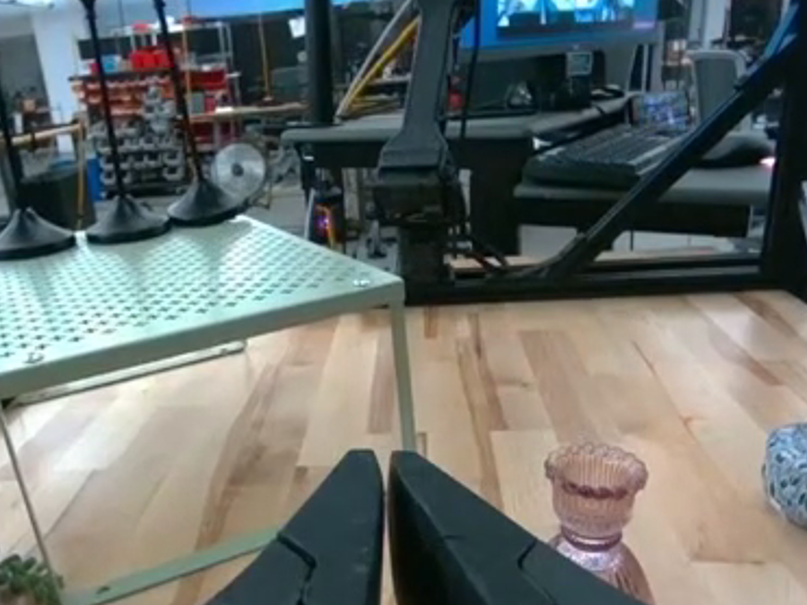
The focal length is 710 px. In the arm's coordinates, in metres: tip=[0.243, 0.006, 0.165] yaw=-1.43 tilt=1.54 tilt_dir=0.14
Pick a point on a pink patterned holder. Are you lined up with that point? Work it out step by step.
Pink patterned holder: at (597, 473)
Where the gripper would land if it went straight down: below the picture
Error right in the picture ≈ 0.093 m
Error up in the picture ≈ 0.150 m
Picture right, in the arm's axes = (cos(yaw), sin(yaw)) = (cos(-1.43), sin(-1.43)) = (0.140, -0.990)
Picture up, in the arm's axes = (-sin(yaw), cos(yaw)) = (0.990, 0.140)
Move = error right × picture right + error up × picture up = 0.093 × (0.140, -0.990) + 0.150 × (0.990, 0.140) = (0.162, -0.071) m
Goal = tip + move = (0.243, 0.006) + (0.162, -0.071) = (0.405, -0.065) m
Distance to move = √(0.162² + (-0.071)²) = 0.177 m
Lined up (within 0.02 m)? 0.177 ≥ 0.02, so no
